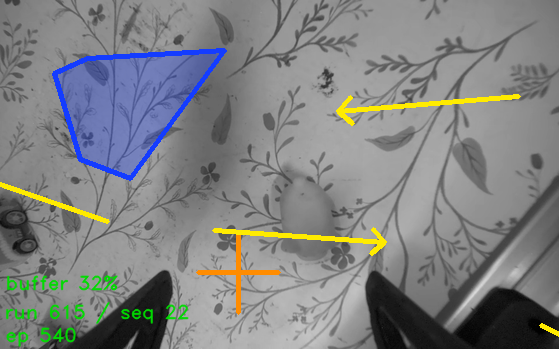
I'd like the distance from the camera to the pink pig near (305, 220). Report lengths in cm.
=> 10.7 cm
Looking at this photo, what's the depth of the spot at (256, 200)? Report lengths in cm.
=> 13.6 cm
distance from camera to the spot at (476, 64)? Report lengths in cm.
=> 11.4 cm
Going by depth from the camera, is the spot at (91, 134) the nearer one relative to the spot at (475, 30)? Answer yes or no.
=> no
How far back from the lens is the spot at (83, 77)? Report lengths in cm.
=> 15.0 cm
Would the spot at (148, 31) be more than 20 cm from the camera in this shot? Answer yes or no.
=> no
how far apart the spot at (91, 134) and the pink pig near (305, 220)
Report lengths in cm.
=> 17.2 cm
